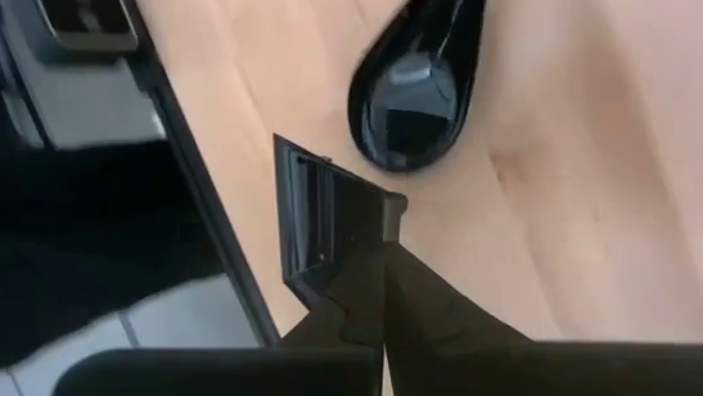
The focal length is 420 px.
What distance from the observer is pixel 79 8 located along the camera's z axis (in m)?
0.202

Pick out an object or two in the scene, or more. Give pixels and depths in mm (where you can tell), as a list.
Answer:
- small square black dish (312,217)
- teardrop dish (422,84): 149 mm

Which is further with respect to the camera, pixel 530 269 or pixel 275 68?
pixel 275 68

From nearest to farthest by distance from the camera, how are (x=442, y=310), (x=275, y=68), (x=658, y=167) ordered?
(x=442, y=310) → (x=658, y=167) → (x=275, y=68)

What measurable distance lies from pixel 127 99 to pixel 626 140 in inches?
9.74

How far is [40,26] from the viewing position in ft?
0.610

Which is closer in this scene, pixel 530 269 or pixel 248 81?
pixel 530 269

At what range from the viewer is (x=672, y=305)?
0.466 feet

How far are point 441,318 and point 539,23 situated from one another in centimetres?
11.6

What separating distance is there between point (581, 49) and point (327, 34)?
0.318 ft

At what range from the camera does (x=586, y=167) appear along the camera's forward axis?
0.144 metres

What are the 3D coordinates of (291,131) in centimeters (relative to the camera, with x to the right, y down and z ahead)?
(-2.9, -3.1, 19.7)

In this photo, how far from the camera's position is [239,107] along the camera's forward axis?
0.683 ft

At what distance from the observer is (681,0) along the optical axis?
12.2cm

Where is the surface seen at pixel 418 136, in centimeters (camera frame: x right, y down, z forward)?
(2.5, -2.3, 15.7)

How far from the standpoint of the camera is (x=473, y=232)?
0.168 meters

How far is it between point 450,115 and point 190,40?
0.145 m

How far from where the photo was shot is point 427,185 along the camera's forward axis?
0.172 m
